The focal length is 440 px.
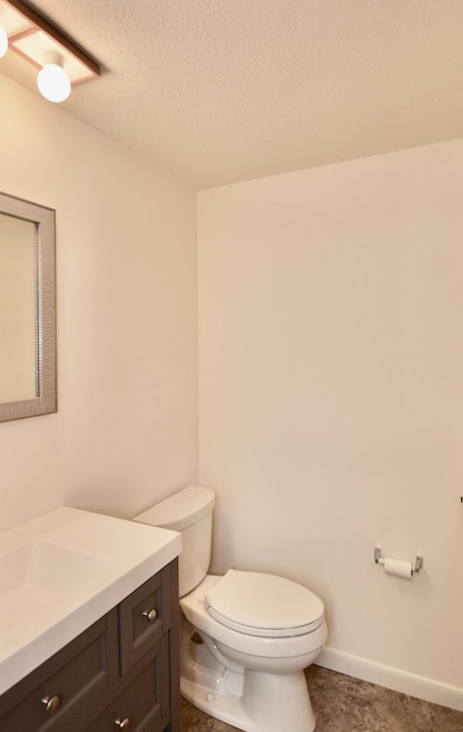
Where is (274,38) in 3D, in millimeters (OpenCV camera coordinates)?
(118, -899, 1157)

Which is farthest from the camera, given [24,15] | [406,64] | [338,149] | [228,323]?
[228,323]

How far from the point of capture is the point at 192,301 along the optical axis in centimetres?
228

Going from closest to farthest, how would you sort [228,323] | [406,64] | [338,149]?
1. [406,64]
2. [338,149]
3. [228,323]

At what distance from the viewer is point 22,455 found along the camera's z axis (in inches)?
53.9

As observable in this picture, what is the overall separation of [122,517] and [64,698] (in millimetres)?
839

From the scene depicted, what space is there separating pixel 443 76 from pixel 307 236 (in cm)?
81

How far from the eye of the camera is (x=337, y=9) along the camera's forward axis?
1.06 meters

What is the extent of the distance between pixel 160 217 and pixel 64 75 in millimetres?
876

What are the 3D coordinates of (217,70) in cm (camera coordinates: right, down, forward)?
(-4, -91, 129)

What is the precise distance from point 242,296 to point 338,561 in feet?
4.38

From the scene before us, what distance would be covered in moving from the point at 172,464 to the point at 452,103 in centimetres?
185

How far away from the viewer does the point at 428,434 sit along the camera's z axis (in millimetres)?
1885

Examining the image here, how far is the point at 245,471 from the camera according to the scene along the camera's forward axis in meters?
2.26

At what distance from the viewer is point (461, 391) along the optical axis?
182cm

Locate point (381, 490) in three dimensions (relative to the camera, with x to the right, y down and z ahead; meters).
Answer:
(0.66, 0.54, 1.98)

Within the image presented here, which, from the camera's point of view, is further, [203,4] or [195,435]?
[195,435]

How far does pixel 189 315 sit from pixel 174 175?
698 millimetres

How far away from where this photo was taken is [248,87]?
1.38 m

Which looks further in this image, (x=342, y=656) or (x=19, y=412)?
(x=342, y=656)

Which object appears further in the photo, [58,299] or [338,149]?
[338,149]

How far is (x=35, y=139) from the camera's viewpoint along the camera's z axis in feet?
4.50

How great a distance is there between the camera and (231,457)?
7.53 ft
